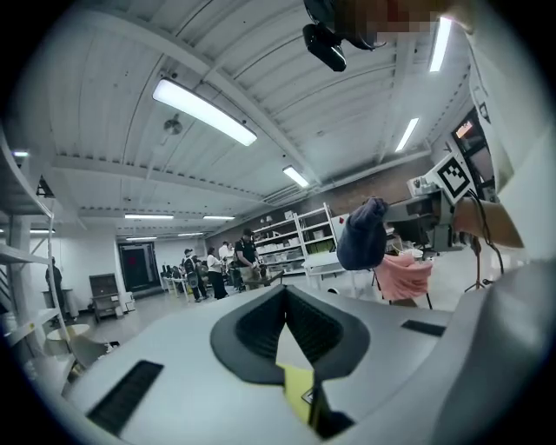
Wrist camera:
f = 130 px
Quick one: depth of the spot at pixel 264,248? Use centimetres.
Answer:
469.3 centimetres.
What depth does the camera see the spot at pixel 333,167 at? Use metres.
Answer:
Estimated at 3.468 metres.
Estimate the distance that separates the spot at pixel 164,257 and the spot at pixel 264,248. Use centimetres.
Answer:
They're about 409.8 centimetres apart.
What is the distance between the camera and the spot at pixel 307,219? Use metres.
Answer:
Roughly 4.520 metres.
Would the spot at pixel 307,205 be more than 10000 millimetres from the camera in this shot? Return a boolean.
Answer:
false
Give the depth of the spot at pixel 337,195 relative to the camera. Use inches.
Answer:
I'd estimate 161.5 inches.
